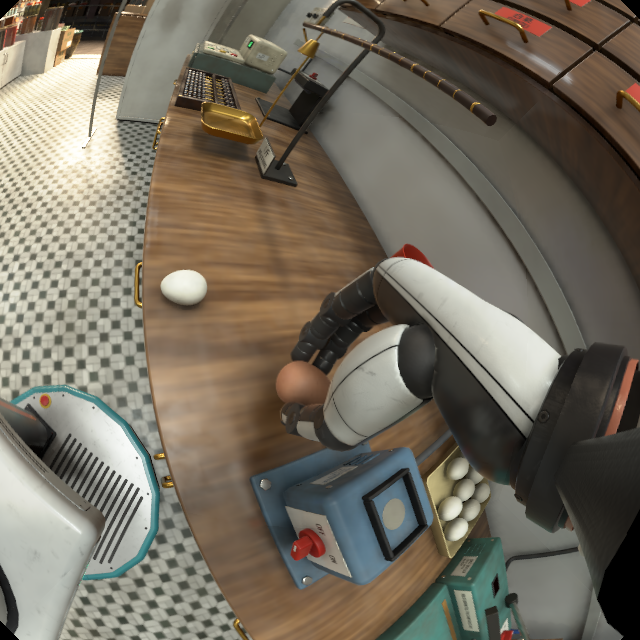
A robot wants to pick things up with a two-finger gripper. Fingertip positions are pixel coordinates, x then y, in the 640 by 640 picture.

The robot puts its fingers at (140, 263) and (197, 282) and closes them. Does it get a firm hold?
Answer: No

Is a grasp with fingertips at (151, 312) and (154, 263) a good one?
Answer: No

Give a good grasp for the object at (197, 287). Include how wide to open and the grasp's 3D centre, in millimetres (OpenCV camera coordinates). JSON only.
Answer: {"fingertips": [[153, 287], [210, 297]], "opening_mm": 78, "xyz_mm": [-177, -35, 307]}

